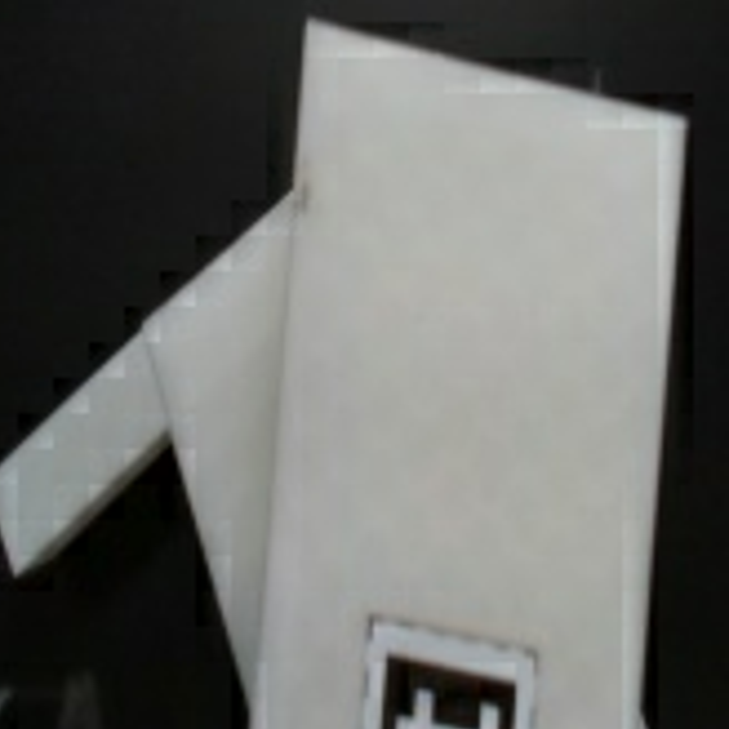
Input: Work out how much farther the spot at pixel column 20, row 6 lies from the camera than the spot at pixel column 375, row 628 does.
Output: 6.6 in farther.
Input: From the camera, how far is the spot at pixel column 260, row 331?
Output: 5.3 in from the camera.
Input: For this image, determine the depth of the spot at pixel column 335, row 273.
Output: 4.1 in or so.
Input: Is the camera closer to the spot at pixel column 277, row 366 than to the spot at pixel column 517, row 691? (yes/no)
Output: No.
